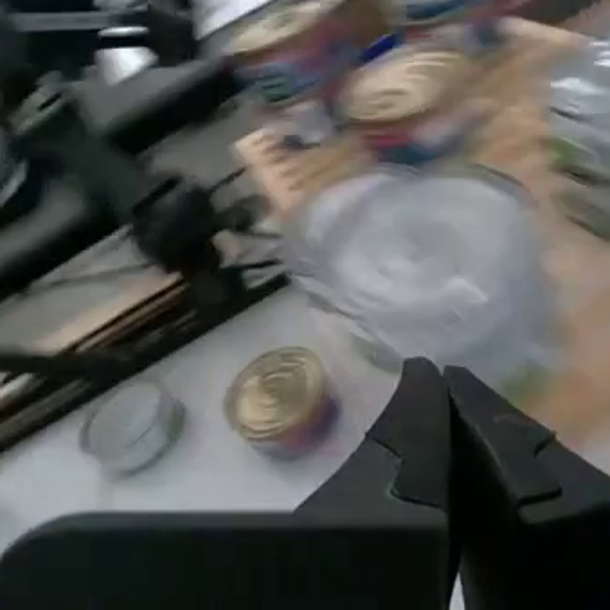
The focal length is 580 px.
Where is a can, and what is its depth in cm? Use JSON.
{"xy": [279, 402], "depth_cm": 45.8}
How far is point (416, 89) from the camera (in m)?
0.37
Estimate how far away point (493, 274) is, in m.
0.20
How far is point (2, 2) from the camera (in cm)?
34.2
